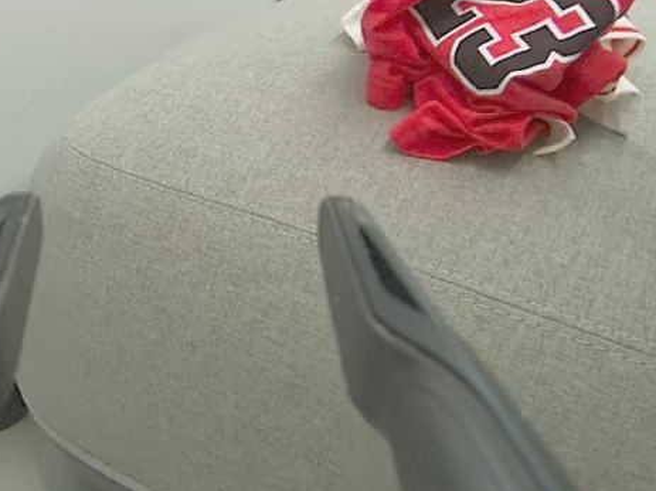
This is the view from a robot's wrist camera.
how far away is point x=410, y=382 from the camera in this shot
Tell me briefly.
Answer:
Point x=410, y=382 appears at a camera distance of 0.081 m.
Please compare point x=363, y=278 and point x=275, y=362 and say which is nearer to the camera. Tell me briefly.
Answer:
Checking point x=363, y=278 against point x=275, y=362, the one with less depth is point x=363, y=278.
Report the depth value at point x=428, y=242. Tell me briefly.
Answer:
Point x=428, y=242 is at a depth of 0.345 m.
